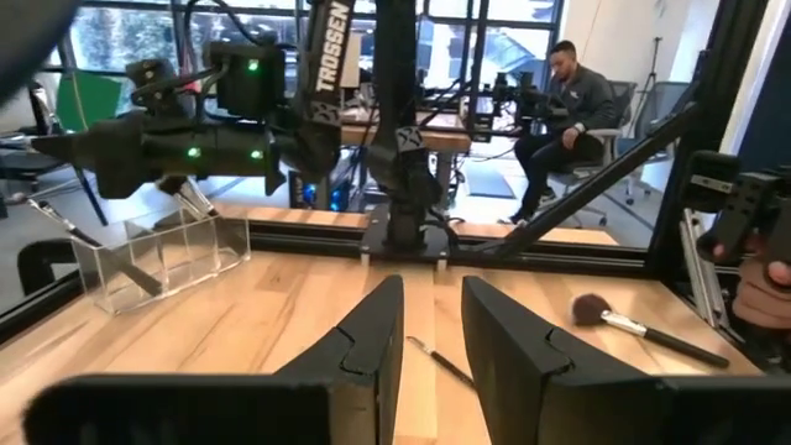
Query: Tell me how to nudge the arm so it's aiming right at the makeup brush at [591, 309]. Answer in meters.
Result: right: 0.208 m; down: 0.188 m
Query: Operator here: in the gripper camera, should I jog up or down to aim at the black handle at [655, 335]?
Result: down
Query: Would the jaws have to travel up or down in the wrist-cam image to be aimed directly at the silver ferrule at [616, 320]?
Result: down
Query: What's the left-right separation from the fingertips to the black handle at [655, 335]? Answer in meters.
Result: right: 0.261 m
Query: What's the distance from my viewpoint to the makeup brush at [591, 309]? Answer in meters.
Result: 0.453 m
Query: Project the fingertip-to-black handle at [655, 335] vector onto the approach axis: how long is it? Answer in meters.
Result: 0.259 m
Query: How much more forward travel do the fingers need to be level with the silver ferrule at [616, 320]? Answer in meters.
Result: 0.286 m
